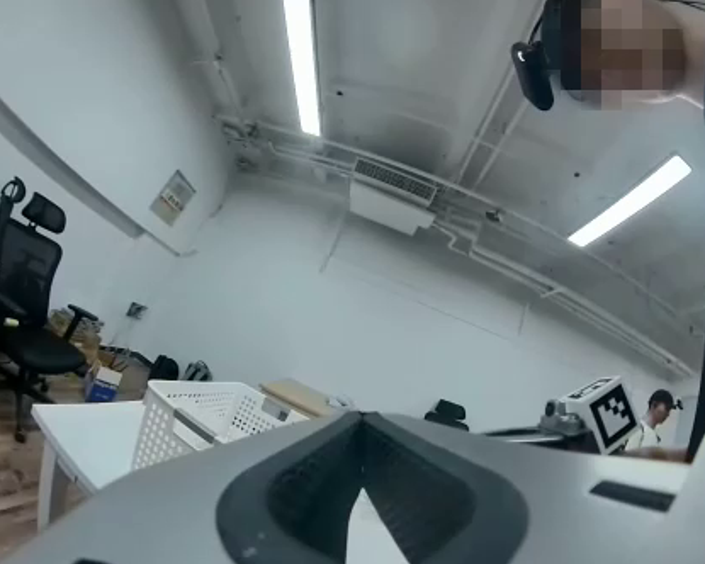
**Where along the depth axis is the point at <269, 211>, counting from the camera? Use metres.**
3.30 m

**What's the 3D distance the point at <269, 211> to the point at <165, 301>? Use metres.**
1.78 m

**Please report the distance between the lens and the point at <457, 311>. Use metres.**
2.93 m

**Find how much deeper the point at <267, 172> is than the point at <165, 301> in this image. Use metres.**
0.54 m

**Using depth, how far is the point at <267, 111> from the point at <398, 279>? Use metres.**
2.54 m

